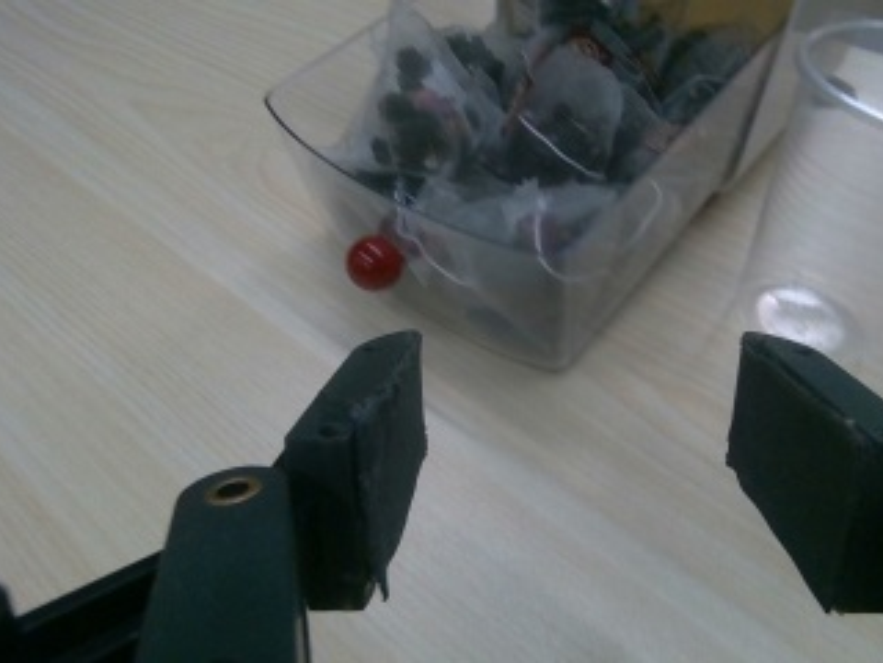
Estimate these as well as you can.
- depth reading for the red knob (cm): 18
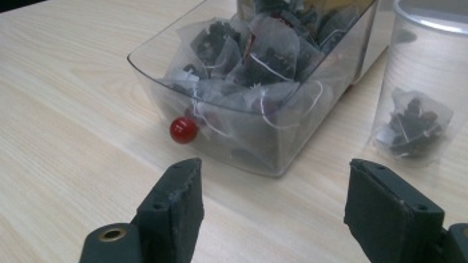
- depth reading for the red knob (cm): 18
